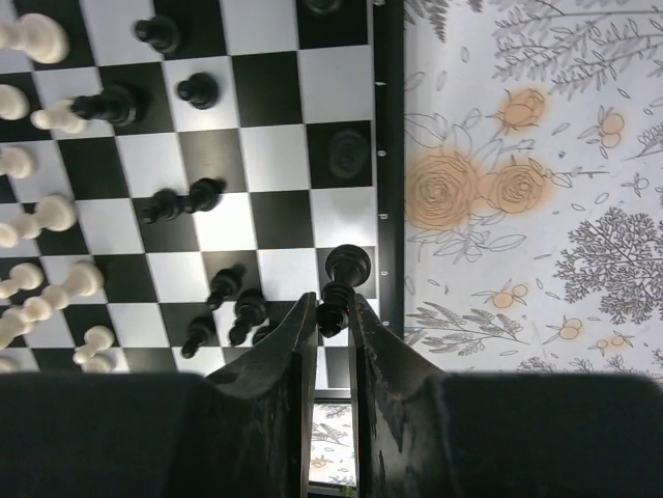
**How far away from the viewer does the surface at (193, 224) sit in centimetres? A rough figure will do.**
roughly 22 centimeters

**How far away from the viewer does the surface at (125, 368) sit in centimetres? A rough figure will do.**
roughly 26 centimeters

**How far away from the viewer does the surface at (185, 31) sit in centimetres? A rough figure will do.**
roughly 18 centimeters

